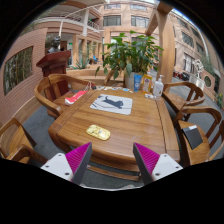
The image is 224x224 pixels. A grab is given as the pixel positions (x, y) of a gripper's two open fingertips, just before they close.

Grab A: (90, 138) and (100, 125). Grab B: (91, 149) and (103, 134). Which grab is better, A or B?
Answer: A

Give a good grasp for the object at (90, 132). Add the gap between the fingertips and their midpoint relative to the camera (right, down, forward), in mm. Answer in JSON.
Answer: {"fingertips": [[93, 138], [102, 127]], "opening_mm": 77, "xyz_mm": [-62, 95, 386]}

